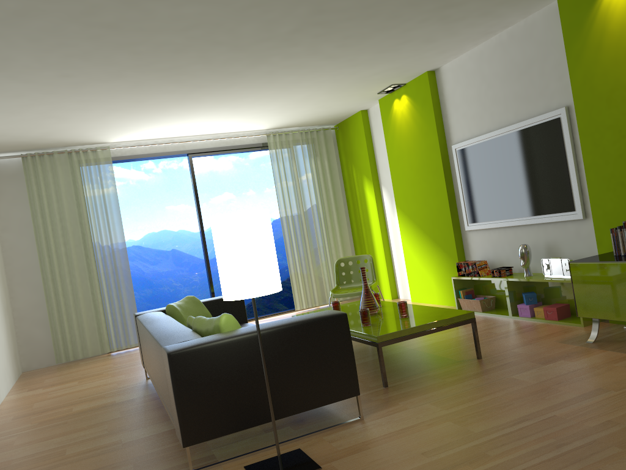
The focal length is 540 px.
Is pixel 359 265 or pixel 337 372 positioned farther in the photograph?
pixel 359 265

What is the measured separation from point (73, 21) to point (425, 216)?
428 centimetres

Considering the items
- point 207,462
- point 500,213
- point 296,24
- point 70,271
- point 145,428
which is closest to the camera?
point 207,462

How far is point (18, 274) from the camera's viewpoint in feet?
21.5

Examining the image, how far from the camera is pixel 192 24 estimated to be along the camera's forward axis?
3720mm

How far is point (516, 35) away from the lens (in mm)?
4856

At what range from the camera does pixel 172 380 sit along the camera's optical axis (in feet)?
8.81

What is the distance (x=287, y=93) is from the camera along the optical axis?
5.92 m

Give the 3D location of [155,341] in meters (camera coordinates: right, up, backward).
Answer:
(-0.95, -0.64, -3.27)

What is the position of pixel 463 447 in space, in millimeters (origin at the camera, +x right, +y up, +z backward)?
(698, -985, -2521)

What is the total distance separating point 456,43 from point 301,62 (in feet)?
4.88

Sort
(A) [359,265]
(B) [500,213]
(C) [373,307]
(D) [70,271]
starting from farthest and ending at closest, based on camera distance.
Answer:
(D) [70,271] → (A) [359,265] → (B) [500,213] → (C) [373,307]

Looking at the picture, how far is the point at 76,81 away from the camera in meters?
4.46

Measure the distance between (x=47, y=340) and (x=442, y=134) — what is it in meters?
5.30

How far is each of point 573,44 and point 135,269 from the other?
10978 mm

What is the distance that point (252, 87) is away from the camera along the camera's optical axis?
548 cm

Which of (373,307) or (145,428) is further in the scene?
(373,307)

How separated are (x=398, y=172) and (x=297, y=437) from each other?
14.6ft

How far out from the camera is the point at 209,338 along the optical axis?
2880mm

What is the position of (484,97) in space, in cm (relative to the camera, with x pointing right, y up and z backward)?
(169, 135, -535)

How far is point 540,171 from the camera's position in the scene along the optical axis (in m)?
4.80

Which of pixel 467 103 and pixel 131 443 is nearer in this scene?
pixel 131 443

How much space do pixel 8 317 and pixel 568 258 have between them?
588cm
